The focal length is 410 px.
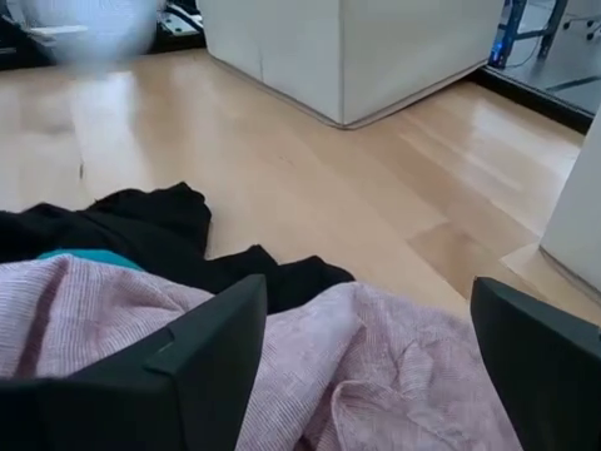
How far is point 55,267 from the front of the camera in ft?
0.490

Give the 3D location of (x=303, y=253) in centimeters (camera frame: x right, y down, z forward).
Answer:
(0.3, 2.0, 29.4)

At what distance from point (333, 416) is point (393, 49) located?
378 mm

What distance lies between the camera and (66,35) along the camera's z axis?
1.905 feet

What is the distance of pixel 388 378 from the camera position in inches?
6.40

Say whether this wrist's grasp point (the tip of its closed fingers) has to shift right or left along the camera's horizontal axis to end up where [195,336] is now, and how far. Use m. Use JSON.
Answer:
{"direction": "left", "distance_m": 0.038}

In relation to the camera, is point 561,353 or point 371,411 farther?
point 371,411

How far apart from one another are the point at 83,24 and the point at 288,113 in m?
0.339

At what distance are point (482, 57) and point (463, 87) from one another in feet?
0.189

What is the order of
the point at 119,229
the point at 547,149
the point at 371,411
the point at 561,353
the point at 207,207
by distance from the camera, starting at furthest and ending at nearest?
the point at 547,149, the point at 207,207, the point at 119,229, the point at 371,411, the point at 561,353

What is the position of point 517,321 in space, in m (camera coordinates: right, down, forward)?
(0.045, 0.020, 0.080)

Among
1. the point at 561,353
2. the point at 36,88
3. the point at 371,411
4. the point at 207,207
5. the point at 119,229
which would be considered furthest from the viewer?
the point at 36,88

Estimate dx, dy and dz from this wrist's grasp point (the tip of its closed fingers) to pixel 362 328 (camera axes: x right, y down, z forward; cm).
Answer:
(0.6, 2.6, 6.6)

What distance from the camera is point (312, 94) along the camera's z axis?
0.440 meters

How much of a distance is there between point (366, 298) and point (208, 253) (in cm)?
14.7

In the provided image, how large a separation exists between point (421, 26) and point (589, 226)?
0.929 feet

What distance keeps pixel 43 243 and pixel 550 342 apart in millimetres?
219

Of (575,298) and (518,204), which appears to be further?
(518,204)

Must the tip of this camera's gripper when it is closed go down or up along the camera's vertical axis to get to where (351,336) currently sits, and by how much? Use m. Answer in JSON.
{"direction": "down", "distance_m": 0.028}

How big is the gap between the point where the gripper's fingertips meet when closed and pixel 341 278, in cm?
14.9

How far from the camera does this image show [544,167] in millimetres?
378

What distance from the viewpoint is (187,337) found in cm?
6.9

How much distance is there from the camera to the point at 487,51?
1.791 feet

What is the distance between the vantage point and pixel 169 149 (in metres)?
0.409

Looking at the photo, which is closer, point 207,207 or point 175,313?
point 175,313

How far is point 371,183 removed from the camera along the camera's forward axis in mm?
358

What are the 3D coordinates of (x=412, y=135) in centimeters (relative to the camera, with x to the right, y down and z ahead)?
(12.0, -9.6, 42.5)
